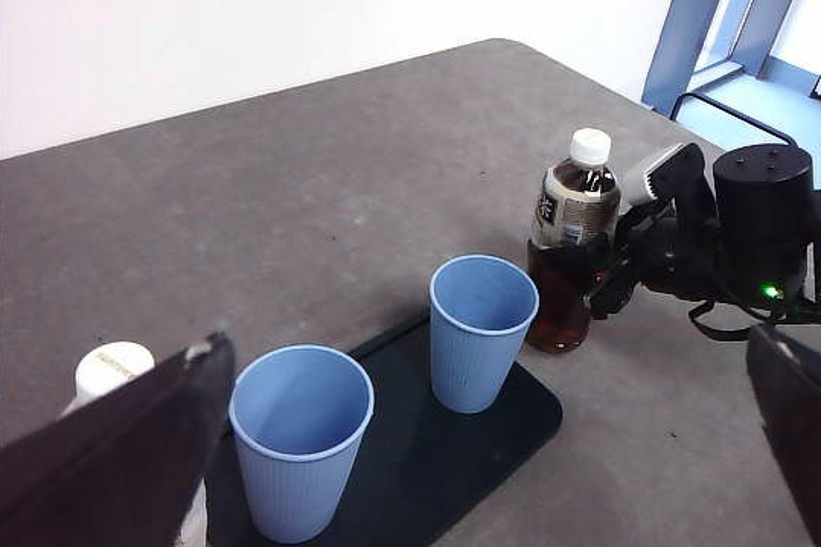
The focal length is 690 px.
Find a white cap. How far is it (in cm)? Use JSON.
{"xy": [591, 143], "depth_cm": 54.5}
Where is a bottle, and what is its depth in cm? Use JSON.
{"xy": [578, 204], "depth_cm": 54.9}
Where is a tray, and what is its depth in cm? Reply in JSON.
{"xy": [428, 462], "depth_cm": 52.1}
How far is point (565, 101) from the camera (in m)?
1.089
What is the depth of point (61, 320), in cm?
57.0
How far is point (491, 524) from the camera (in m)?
0.494
